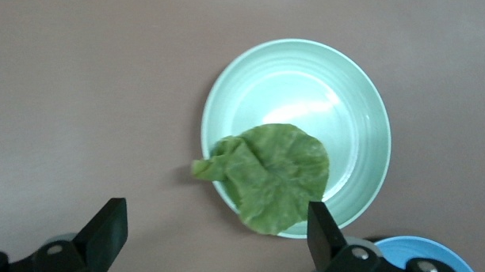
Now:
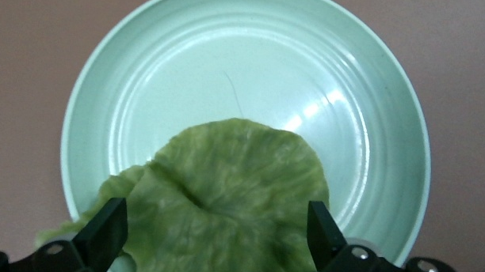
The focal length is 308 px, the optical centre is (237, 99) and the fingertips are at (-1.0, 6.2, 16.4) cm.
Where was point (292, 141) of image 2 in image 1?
[317, 144]
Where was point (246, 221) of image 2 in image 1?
[284, 180]
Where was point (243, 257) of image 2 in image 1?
[280, 196]
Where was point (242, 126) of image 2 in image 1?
[292, 129]
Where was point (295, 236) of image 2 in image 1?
[305, 194]
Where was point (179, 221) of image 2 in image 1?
[255, 172]
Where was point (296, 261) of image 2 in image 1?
[305, 205]
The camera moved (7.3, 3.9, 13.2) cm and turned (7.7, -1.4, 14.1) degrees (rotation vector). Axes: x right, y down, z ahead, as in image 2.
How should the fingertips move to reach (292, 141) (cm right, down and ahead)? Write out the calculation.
In image 1: (317, 144)
Lens distortion: small
Without the rotation = (317, 144) rotated by (-7.7, 1.4, -14.1) degrees = (341, 165)
Disparity in x = 341 − 292 = 49 px
Pixels from centre = 341 − 237 = 104 px
Depth = (focal length × move right − pixels from centre × move ahead) / disparity = (308 × 7.3 − 104 × 13.2) / 49 = (2248.4 − 1372.8) / 49 = 875.6 / 49 = 17.9 cm
Right of the camera = (x − centre x) × depth / focal length = (292 − 237) × 17.9 / 308 = 3.2 cm
Down from the camera = (y − centre y) × depth / focal length = (141 − 99) × 17.9 / 308 = 2.4 cm
Offset = (right, down, depth) − fingertips = (3.2, 2.4, 17.9) − (-1.0, 6.2, 16.4) = (4.2, -3.8, 1.5) cm
Between the fingers? no
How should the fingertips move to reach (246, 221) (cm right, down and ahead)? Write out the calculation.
In image 1: (284, 180)
Lens distortion: small
Without the rotation = (284, 180) rotated by (-7.7, 1.4, -14.1) degrees = (318, 210)
Disparity in x = 318 − 246 = 72 px
Pixels from centre = 318 − 237 = 81 px
Depth = (focal length × move right − pixels from centre × move ahead) / disparity = (308 × 7.3 − 81 × 13.2) / 72 = (2248.4 − 1069.2) / 72 = 1179.2 / 72 = 16.4 cm
Right of the camera = (x − centre x) × depth / focal length = (246 − 237) × 16.4 / 308 = 0.5 cm
Down from the camera = (y − centre y) × depth / focal length = (221 − 99) × 16.4 / 308 = 6.5 cm
Offset = (right, down, depth) − fingertips = (0.5, 6.5, 16.4) − (-1.0, 6.2, 16.4) = (1.5, 0.3, 0.0) cm
Between the fingers? yes
